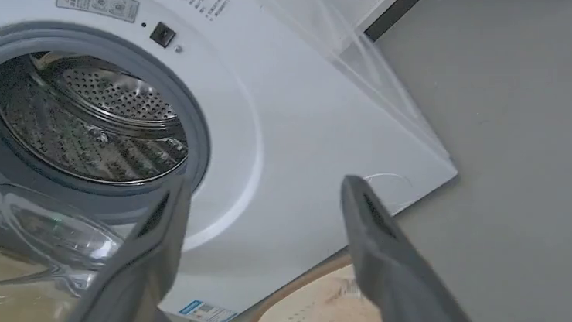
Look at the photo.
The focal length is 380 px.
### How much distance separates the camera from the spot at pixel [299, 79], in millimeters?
approximately 452 mm

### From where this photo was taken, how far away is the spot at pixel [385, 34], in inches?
approximately 38.2 in

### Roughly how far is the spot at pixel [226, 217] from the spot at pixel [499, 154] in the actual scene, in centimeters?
approximately 43.4 cm

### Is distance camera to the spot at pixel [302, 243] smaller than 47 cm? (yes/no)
no

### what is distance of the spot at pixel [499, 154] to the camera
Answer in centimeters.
approximately 59.8 cm

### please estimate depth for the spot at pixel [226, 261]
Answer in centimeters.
approximately 68.9 cm

